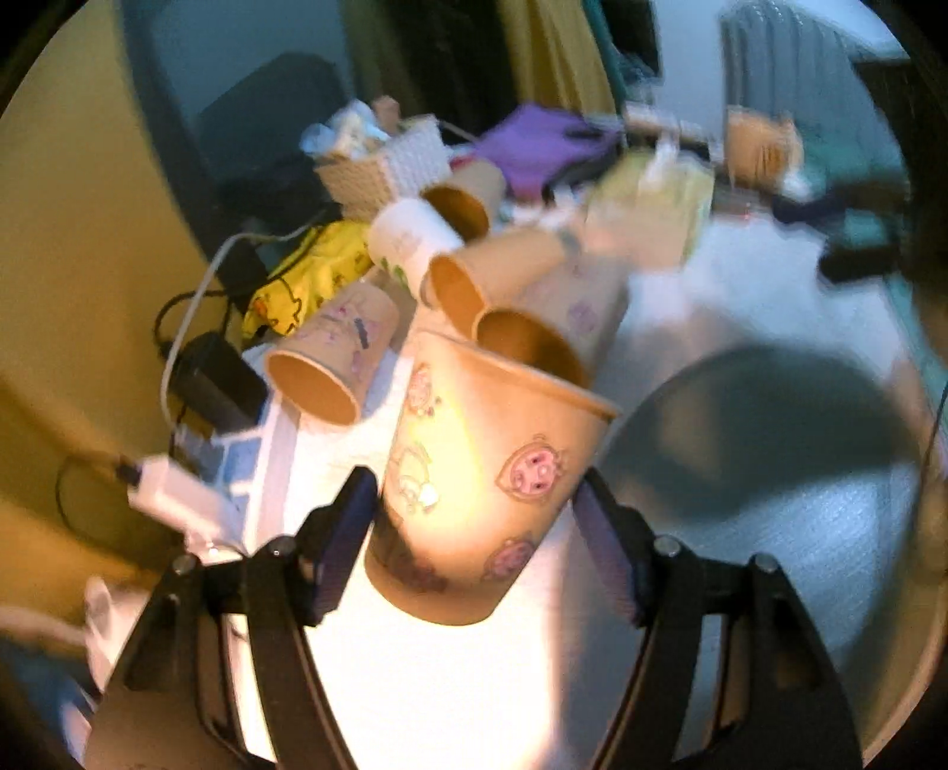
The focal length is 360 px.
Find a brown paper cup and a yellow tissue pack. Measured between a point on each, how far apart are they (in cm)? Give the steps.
Brown paper cup: at (495, 445), depth ≈ 8.6 cm
Yellow tissue pack: at (330, 257), depth ≈ 25.8 cm
Difference across the image ≈ 16.3 cm
Depth difference = 25.8 − 8.6 = 17.2 cm
Total distance = √(difference across the image² + depth difference²) = √(16.3² + 17.2²) = 23.7 cm
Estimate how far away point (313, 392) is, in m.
0.232
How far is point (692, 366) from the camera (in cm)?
19.5
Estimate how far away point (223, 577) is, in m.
0.065
